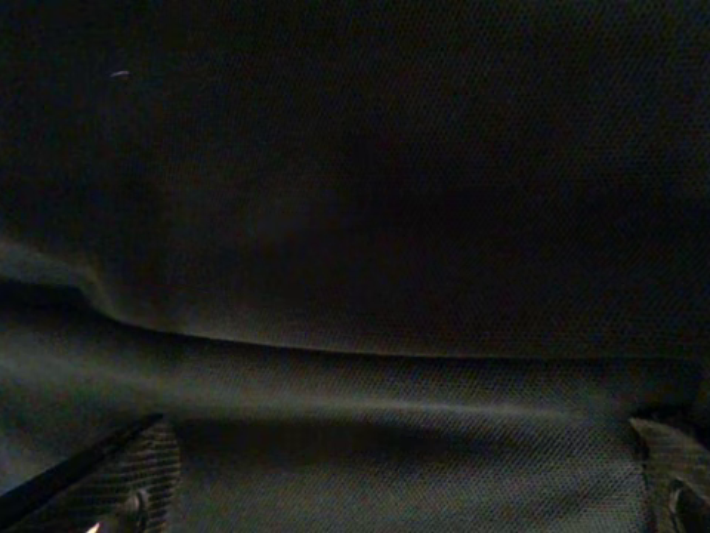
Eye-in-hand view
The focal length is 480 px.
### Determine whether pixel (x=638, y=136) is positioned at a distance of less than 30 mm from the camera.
no

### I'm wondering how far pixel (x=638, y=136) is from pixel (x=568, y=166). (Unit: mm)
around 11 mm

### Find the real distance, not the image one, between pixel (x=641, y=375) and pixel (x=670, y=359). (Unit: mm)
around 6 mm

